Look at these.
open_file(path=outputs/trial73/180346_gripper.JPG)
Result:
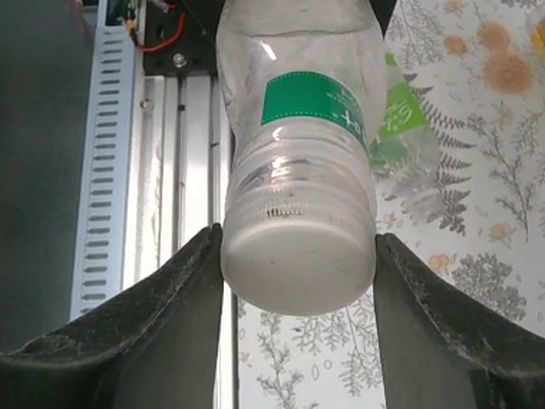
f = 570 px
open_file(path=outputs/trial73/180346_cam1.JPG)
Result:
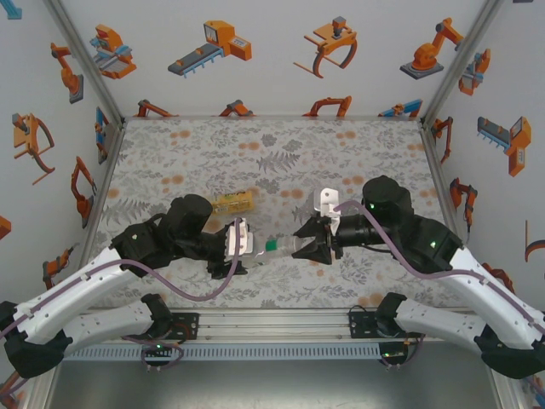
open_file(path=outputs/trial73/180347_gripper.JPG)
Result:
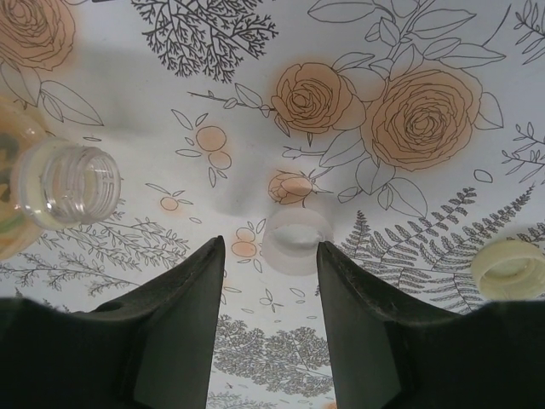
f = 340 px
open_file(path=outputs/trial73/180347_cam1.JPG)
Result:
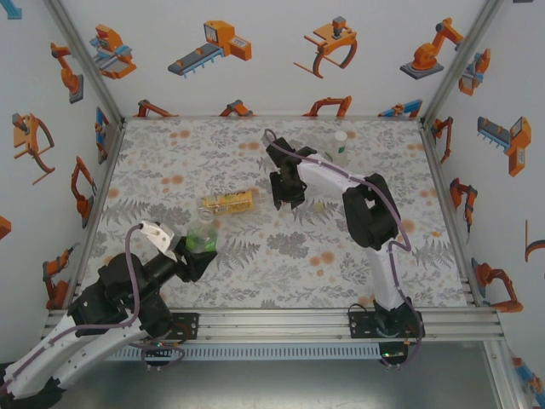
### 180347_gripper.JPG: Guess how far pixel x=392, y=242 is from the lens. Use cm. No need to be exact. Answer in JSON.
{"estimate_cm": 16}

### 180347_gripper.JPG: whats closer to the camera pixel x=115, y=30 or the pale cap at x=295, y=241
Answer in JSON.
{"estimate": "pixel x=115, y=30"}

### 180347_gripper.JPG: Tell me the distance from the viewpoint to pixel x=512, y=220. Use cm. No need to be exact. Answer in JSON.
{"estimate_cm": 14}

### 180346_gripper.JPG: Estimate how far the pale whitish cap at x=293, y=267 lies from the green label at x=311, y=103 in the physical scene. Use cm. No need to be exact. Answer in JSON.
{"estimate_cm": 5}

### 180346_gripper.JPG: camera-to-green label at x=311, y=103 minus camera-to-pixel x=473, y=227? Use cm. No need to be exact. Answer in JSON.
{"estimate_cm": -30}

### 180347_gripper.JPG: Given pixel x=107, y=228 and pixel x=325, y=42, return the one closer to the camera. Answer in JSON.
{"estimate": "pixel x=325, y=42"}

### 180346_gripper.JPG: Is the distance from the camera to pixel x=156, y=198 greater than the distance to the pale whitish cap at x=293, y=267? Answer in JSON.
{"estimate": true}

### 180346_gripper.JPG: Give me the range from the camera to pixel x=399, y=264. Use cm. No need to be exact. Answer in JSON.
{"estimate_cm": 12}

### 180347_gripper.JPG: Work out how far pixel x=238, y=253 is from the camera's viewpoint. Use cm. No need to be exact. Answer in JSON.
{"estimate_cm": 17}

